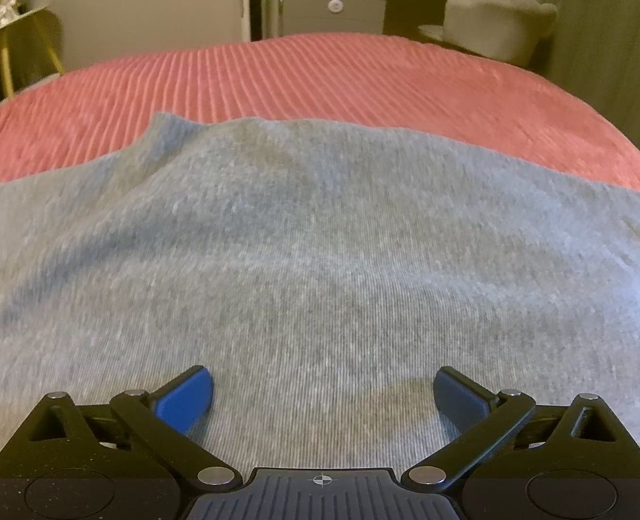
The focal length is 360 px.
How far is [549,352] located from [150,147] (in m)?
0.264

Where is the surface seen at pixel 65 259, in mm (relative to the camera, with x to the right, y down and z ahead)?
(-132, -3, 150)

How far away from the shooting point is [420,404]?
0.401 ft

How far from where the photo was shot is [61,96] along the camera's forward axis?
1.071ft

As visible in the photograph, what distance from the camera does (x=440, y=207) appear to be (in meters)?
0.197

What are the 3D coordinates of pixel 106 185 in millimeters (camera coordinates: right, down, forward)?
(-138, -51, 198)

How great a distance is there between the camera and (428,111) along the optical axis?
322 millimetres

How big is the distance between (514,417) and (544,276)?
4.98 inches

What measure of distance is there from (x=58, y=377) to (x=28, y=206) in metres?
0.144

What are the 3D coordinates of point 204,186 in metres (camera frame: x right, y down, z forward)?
(-0.064, -0.042, 0.188)

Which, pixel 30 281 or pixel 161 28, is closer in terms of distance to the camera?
pixel 30 281

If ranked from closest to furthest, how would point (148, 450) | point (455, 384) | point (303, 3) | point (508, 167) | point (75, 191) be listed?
1. point (148, 450)
2. point (455, 384)
3. point (75, 191)
4. point (508, 167)
5. point (303, 3)

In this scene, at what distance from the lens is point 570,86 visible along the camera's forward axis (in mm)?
1077

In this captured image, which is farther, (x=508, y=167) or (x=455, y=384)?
(x=508, y=167)

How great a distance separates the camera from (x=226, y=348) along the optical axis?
0.133 metres

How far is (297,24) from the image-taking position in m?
1.161

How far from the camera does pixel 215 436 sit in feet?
0.368

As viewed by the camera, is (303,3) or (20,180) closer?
(20,180)

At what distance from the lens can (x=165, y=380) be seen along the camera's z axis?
0.399 feet

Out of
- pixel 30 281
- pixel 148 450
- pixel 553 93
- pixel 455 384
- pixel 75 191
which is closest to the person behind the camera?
pixel 148 450

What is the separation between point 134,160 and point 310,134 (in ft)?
0.389

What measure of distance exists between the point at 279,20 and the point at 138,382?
1429 millimetres

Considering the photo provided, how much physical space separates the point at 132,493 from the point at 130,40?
75.87 inches
